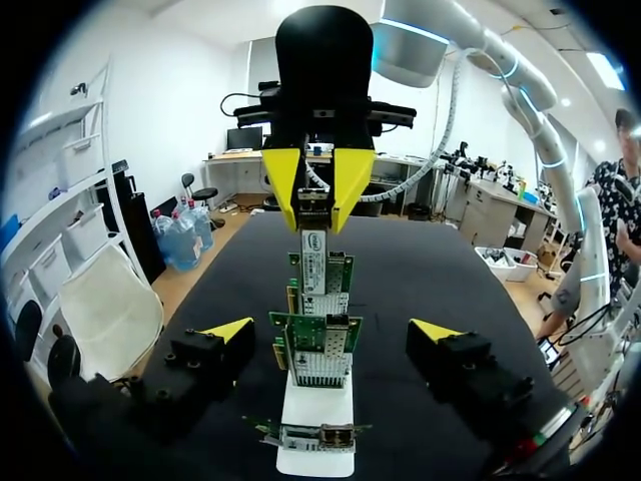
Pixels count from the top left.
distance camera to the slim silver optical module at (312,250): 5 in
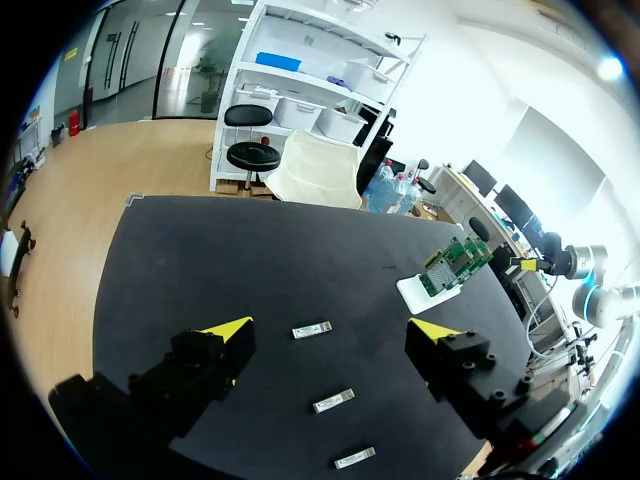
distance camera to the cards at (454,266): 13 in
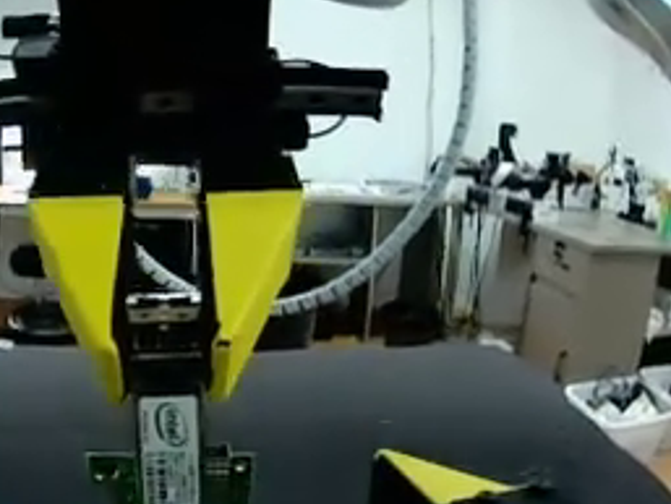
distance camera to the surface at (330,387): 23 in
